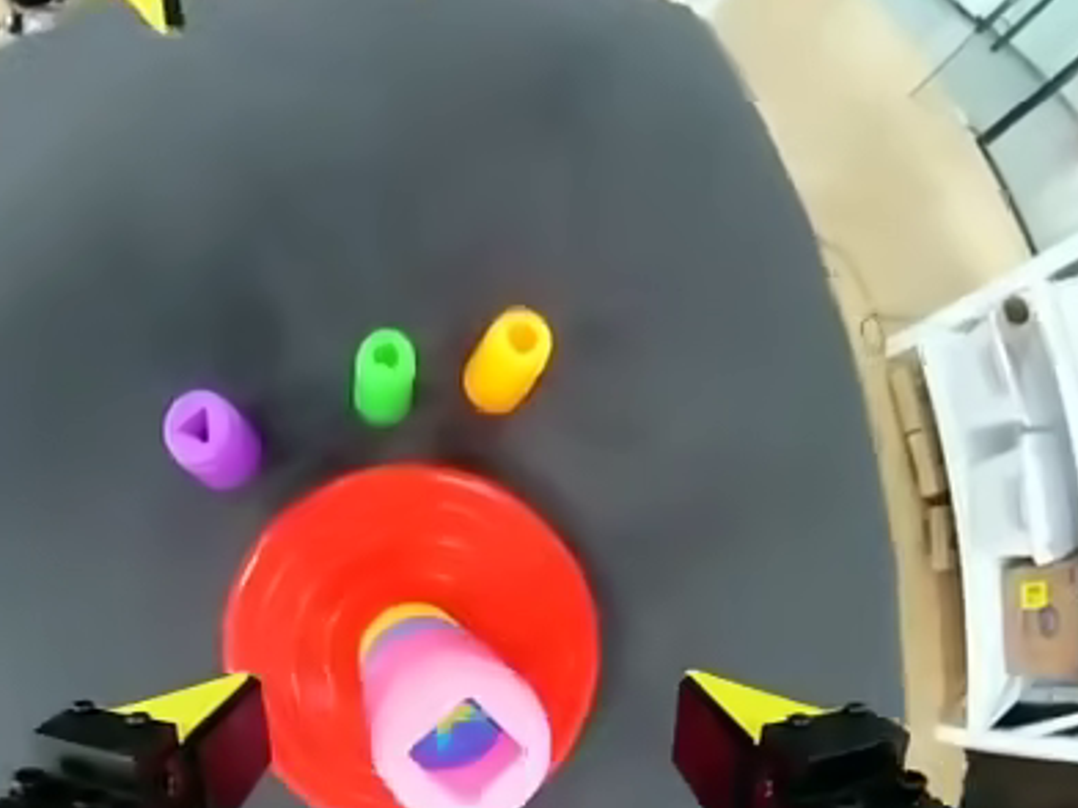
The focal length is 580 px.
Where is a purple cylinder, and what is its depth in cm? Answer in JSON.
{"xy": [210, 441], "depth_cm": 21.1}
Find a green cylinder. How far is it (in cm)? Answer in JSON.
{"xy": [389, 353], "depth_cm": 23.6}
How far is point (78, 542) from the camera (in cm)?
23.9
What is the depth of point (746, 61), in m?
1.48
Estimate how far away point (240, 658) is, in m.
0.23
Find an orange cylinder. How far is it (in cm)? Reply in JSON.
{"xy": [510, 358], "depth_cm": 24.0}
